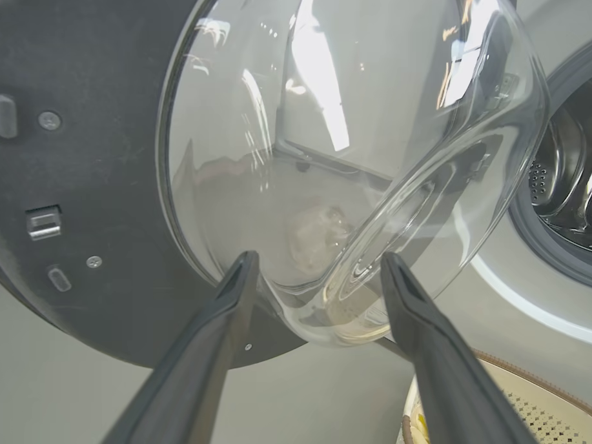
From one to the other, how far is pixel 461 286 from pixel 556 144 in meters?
0.388

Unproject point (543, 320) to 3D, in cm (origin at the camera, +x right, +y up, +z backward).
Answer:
(35.4, -14.2, -42.7)

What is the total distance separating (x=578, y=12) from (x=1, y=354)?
93.0 cm

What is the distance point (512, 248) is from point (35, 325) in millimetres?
810

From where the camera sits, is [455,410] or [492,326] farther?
[492,326]

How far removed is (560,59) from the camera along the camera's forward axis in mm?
312

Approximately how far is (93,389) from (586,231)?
37.82 inches

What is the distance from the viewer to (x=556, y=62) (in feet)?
1.031

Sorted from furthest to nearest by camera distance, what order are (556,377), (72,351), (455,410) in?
(72,351) → (556,377) → (455,410)

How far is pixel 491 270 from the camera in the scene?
17.92 inches

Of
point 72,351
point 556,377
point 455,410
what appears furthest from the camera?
point 72,351

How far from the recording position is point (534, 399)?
446 mm

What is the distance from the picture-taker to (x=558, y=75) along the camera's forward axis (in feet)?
1.041

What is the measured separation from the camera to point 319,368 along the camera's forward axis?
0.579 metres

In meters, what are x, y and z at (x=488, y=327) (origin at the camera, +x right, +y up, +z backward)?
(0.303, -0.167, -0.481)

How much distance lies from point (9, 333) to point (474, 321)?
0.798 m

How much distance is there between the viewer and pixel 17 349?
556mm

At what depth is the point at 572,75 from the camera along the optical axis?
0.310 meters

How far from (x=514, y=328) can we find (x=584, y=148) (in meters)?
0.405

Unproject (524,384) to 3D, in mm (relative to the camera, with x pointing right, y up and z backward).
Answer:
(341, -244, -449)

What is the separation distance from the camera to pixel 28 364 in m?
0.539
